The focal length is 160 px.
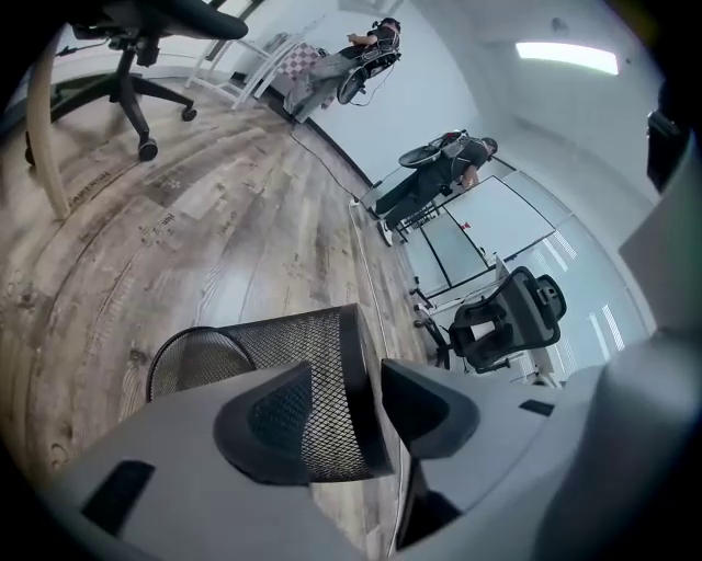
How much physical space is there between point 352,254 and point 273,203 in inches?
20.36

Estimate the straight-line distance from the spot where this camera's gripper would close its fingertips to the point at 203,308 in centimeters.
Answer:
36.4

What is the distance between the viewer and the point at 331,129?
6.708 feet

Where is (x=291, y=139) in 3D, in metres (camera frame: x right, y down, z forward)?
(-0.465, -1.233, 1.122)

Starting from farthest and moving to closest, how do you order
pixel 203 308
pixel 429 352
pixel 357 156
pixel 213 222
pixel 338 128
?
pixel 357 156 → pixel 338 128 → pixel 429 352 → pixel 213 222 → pixel 203 308

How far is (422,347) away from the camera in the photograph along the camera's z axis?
1.258 meters

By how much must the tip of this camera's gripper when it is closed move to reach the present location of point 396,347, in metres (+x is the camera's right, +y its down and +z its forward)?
(0.283, 0.318, 0.785)

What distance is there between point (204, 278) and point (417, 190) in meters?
1.825

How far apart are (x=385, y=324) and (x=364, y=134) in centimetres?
288.4

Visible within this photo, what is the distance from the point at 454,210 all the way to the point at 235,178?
7.848 ft

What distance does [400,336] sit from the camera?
1006 mm

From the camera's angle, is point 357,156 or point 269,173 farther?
point 357,156

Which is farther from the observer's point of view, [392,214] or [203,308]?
[392,214]

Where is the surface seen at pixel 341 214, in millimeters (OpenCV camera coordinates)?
(-29, -503, 1154)

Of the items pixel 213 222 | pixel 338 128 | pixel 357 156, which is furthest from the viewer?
pixel 357 156

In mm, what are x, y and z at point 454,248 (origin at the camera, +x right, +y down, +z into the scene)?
(1339, -432, 1808)

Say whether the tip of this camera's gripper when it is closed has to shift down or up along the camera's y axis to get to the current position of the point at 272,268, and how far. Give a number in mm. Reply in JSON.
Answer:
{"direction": "up", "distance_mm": 98}

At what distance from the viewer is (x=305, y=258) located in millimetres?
633

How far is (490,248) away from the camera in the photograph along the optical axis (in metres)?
1.374

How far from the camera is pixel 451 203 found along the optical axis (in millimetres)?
1971

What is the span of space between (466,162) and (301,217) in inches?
62.54

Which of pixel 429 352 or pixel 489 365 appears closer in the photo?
pixel 489 365

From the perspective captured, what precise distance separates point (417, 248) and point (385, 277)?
1573 millimetres

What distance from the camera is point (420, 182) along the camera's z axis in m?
1.429

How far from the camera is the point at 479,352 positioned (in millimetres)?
902

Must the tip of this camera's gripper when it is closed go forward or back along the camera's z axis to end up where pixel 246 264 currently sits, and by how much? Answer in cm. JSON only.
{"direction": "forward", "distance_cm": 31.3}

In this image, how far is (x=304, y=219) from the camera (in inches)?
29.43
